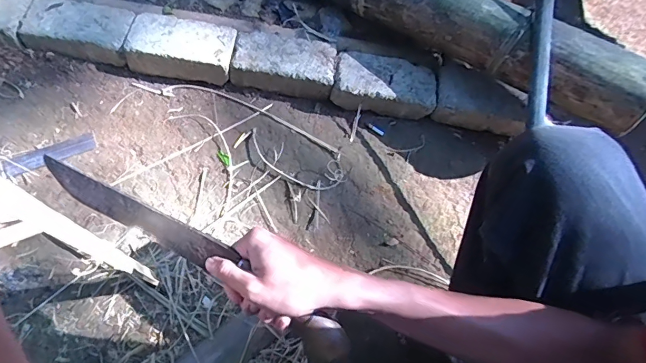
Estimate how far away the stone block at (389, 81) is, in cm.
86.8
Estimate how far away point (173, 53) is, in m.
0.826
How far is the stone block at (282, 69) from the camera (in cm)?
87.0
